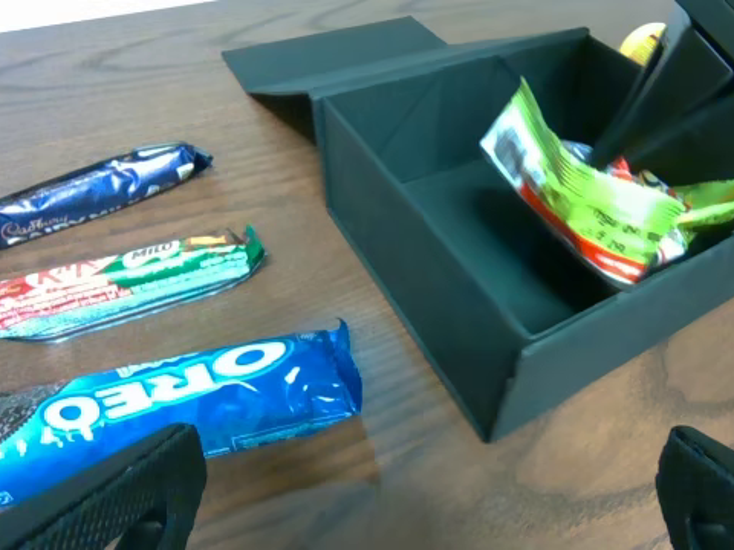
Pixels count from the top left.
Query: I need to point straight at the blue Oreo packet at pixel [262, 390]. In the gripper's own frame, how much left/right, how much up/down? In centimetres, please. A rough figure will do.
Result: 7cm to the left, 6cm down
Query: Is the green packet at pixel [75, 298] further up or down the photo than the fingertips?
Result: up
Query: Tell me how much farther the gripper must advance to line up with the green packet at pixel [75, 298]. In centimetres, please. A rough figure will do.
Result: approx. 14cm
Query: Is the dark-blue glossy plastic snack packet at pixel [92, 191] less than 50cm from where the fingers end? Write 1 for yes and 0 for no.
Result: 1
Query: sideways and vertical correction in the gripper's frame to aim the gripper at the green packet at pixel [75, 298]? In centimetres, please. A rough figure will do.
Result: 17cm to the left, 4cm down
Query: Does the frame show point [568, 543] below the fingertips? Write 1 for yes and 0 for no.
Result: 1
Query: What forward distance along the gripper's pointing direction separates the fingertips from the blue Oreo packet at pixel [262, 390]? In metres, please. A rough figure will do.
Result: approx. 0.09m
